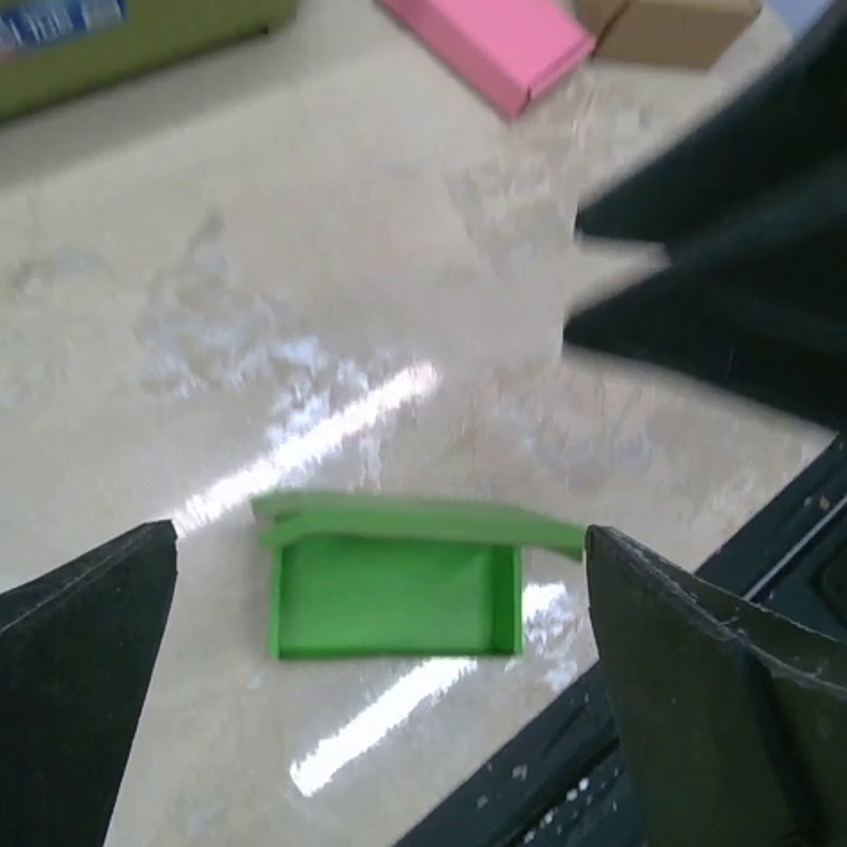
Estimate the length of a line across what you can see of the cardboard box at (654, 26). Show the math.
Real size ≈ 11.7 cm
Edges: (588, 26), (745, 26)
Size in the image = 745 − 588 = 157 px
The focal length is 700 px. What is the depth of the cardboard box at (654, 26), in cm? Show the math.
Depth = focal length × real size ÷ size in the image = 700 × 11.7 ÷ 157 = 52.2 cm
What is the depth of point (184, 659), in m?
0.34
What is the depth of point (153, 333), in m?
0.38
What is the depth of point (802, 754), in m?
0.07
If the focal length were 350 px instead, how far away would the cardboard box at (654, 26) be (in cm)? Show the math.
Depth = focal length × real size ÷ size in the image = 350 × 11.7 ÷ 157 = 26.1 cm
